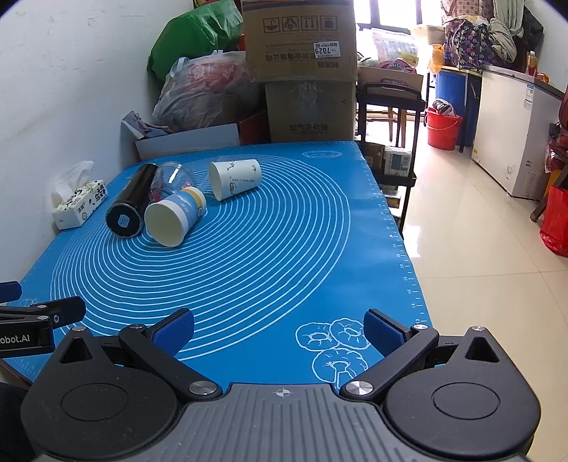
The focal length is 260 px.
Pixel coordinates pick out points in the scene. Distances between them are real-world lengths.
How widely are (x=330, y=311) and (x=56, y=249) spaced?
541mm

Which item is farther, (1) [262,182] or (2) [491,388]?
(1) [262,182]

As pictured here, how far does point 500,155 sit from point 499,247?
914 millimetres

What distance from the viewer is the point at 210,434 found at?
41 mm

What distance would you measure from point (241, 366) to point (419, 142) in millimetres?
2370

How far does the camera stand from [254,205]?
16.77 inches

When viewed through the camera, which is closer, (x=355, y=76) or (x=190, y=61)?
(x=355, y=76)

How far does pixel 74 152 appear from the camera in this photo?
1.586 feet

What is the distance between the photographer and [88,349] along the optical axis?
64 millimetres

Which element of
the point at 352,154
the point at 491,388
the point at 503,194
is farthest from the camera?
the point at 503,194

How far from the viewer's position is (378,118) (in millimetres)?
1843

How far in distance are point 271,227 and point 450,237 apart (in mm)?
1021

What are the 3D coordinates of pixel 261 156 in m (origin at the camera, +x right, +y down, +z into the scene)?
(-0.055, -0.220, 0.604)

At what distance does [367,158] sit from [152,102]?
805 mm

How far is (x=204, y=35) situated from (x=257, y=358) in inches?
35.47

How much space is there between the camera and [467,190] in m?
1.360

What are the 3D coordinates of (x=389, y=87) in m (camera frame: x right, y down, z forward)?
(0.298, -0.458, 0.609)

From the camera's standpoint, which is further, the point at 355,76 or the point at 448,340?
the point at 355,76

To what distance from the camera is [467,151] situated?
1.860 meters

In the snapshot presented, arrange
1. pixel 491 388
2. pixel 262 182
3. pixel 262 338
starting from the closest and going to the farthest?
pixel 491 388 < pixel 262 338 < pixel 262 182

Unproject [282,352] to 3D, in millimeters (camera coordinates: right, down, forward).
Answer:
(-2, 93, 227)

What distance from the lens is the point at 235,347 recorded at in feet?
0.768

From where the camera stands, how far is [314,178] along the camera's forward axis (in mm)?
486
